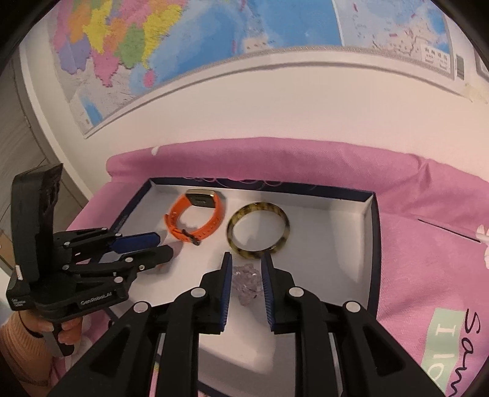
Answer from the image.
width check, the orange smartwatch vs 100 mm: is it wider
(A) Yes (B) No

(B) No

Camera distance of the orange smartwatch?
(A) 135 mm (B) 86 mm (C) 210 mm (D) 55 mm

(C) 210 mm

